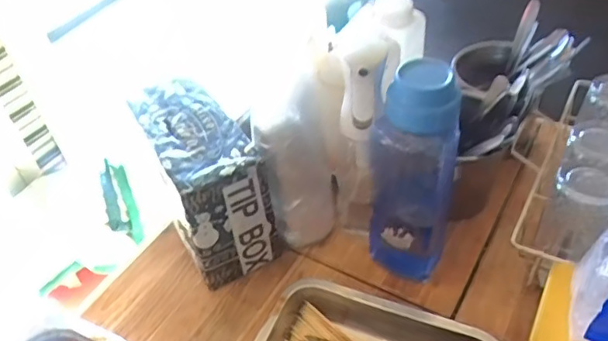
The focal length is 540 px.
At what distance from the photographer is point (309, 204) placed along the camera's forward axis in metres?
0.680

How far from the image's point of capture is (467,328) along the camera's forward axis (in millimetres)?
566

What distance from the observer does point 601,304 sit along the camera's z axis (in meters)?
0.435

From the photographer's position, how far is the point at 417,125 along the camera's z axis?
506 mm

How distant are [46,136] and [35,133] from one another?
26 mm

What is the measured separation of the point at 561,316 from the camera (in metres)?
0.499

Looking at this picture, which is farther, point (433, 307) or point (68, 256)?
point (68, 256)

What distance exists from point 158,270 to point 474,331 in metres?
0.385

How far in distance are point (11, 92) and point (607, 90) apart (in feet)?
3.810

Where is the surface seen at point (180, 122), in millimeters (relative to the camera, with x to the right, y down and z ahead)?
(-149, -57, 648)

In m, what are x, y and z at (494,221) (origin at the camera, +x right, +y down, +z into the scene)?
(0.255, 0.068, 0.723)

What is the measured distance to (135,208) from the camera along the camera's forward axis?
1.223 metres

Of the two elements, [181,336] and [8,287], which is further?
[8,287]

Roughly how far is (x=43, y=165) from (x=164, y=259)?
0.777m

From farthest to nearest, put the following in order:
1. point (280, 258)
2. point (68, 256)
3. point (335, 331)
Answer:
point (68, 256), point (280, 258), point (335, 331)

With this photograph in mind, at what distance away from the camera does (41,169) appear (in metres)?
1.304

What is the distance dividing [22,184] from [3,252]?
161 mm

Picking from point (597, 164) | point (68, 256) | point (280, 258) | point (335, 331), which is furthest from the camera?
point (68, 256)

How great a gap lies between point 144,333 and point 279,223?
8.14 inches

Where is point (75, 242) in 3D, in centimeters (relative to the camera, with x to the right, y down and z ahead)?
(-51.3, 16.3, 121.1)

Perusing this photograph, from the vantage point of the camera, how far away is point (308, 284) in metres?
0.619

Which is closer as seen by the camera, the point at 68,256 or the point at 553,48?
the point at 553,48

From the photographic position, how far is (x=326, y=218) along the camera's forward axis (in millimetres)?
702
